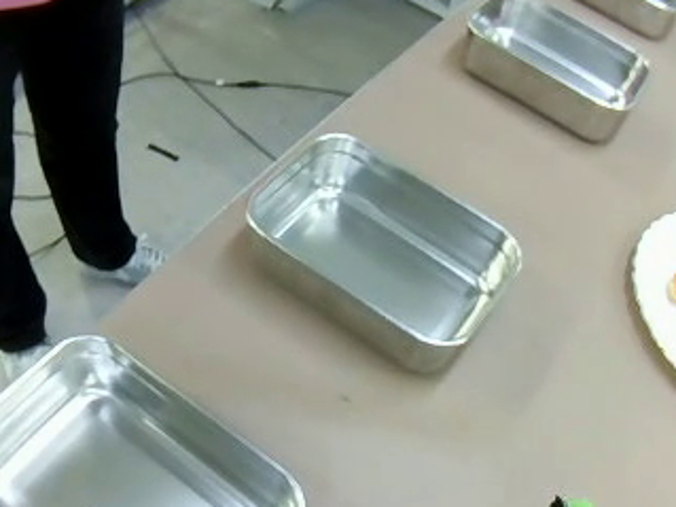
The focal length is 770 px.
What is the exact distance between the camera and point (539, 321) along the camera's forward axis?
0.591m

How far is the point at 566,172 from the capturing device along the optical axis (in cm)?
70.6

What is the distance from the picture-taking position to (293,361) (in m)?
0.531

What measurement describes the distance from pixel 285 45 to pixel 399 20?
417 millimetres

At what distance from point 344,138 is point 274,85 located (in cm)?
155.9

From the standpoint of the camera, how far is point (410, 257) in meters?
0.605

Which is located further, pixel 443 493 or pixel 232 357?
pixel 232 357

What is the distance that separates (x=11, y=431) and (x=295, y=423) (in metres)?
0.185

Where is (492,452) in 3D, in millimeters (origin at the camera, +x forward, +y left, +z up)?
(514, -109, -136)

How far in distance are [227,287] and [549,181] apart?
0.322m

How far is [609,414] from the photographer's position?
54.9 cm

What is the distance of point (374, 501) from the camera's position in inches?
18.78

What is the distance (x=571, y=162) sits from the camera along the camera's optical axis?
71.8 cm

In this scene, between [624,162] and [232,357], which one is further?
[624,162]

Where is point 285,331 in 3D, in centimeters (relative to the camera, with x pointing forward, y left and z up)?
(54.5, 3.7, -5.6)

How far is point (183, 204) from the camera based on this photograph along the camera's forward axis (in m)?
1.790

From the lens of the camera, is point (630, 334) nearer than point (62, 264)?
Yes

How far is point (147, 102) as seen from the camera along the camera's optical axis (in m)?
1.988

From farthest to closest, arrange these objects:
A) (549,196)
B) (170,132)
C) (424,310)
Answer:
(170,132), (549,196), (424,310)

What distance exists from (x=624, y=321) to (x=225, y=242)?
33.0 centimetres

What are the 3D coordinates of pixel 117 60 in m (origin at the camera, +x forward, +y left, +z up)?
(1.174, 0.346, 0.314)

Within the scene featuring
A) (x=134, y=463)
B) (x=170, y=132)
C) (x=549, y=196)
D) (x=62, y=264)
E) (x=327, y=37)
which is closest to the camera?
(x=134, y=463)

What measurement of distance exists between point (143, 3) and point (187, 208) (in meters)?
0.868
